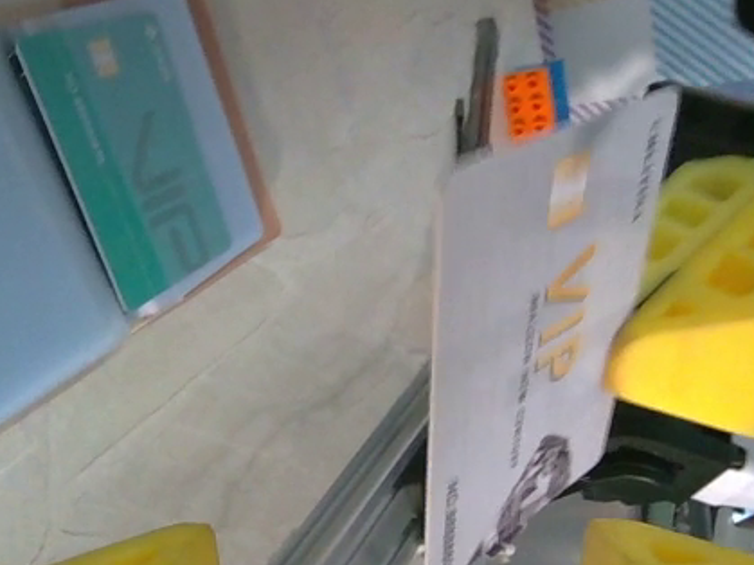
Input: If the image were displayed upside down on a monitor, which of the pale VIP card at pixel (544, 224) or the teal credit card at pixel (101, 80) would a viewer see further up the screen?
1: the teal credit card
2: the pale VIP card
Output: 2: the pale VIP card
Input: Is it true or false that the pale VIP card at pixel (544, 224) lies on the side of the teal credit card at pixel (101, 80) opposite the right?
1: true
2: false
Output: 2: false
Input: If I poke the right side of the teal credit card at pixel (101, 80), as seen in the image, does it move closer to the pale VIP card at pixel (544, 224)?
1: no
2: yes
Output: 1: no
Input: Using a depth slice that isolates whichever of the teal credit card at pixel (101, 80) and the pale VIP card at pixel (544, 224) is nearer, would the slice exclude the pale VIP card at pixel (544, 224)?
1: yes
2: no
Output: 2: no
